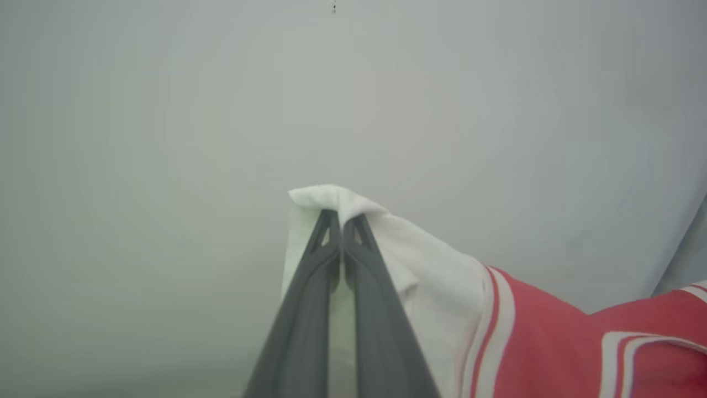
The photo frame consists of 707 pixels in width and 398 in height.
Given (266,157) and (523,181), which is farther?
(523,181)

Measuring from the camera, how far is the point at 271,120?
1.235 feet

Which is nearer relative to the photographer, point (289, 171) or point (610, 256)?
point (289, 171)

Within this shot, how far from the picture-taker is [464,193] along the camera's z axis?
0.49 metres

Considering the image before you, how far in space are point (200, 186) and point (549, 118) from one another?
2.008ft

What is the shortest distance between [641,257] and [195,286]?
1.09 metres

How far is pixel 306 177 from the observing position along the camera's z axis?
0.41m

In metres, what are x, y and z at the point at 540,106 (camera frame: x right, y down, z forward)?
(0.347, -0.154, 0.484)

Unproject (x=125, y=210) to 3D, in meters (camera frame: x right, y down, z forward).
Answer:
(-0.314, 0.029, 0.364)

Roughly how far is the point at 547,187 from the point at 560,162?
0.182 ft

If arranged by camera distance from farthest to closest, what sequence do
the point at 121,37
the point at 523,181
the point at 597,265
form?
the point at 597,265, the point at 523,181, the point at 121,37

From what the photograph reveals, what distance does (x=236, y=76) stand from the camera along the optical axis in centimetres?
35.1

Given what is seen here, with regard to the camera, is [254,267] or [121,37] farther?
[254,267]

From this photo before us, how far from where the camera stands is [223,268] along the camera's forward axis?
0.42 m

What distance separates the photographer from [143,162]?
0.35m

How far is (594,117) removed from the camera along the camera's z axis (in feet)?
1.72

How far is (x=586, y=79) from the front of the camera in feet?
1.65

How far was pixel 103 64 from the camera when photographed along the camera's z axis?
12.25 inches

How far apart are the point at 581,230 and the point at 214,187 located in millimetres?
766

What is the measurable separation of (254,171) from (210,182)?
63 mm

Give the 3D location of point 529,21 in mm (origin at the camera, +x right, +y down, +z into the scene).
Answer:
(311, -294, 455)

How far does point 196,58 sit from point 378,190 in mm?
314

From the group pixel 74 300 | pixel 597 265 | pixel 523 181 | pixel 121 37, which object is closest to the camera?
pixel 121 37
